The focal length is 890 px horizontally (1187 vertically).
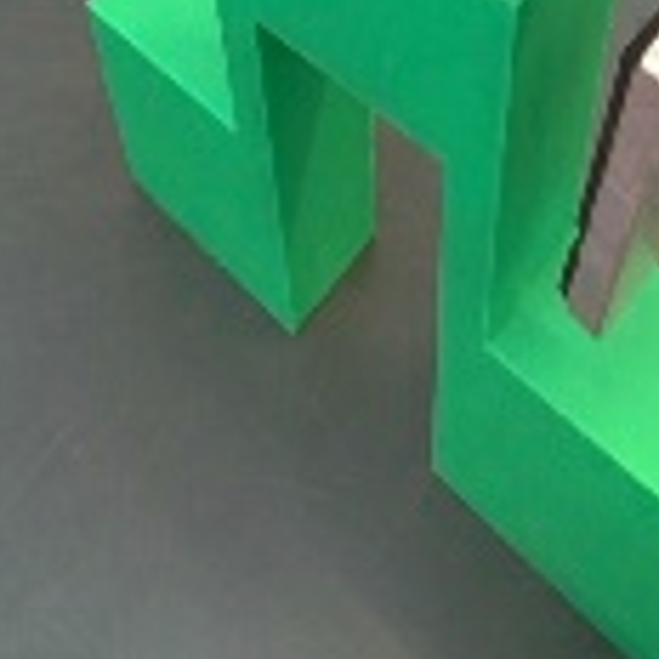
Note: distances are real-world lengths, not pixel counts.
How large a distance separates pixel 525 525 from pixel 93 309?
0.358 ft

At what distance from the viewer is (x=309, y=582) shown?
18.3 centimetres

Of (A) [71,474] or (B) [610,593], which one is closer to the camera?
(B) [610,593]

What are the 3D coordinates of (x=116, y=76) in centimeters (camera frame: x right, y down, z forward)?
(-5.0, -4.5, 20.8)

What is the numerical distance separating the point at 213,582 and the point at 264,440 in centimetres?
2.6

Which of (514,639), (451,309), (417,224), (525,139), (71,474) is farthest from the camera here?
(417,224)

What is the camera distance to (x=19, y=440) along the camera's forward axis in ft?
0.665

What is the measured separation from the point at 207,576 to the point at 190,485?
0.65 inches

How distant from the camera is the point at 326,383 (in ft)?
0.669

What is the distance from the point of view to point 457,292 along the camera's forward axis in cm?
15.0

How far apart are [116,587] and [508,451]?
3.25 inches

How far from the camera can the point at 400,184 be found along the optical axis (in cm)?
22.9

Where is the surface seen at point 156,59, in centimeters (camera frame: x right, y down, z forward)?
(-3.7, -4.4, 19.0)

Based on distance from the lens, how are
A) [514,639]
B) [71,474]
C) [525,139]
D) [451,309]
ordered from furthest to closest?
[71,474] > [514,639] > [451,309] > [525,139]

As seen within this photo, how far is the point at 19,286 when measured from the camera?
222 mm

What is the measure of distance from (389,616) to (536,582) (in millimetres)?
30

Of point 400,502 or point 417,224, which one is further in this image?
point 417,224

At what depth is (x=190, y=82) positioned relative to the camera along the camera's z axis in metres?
0.186

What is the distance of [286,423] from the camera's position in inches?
7.88

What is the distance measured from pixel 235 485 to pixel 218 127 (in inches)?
2.27

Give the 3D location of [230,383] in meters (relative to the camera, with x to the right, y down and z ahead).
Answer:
(-0.023, 0.009, 0.206)

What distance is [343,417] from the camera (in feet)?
0.656

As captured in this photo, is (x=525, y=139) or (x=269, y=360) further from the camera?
(x=269, y=360)
